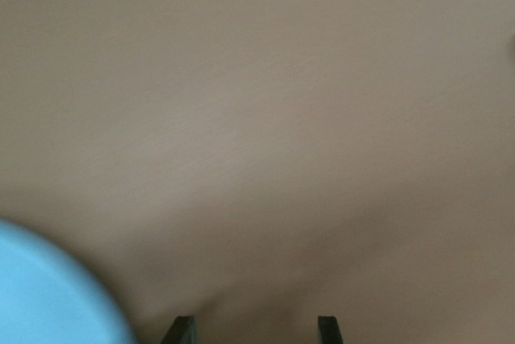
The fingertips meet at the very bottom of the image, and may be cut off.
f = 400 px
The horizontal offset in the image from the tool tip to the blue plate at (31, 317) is 11 cm left.
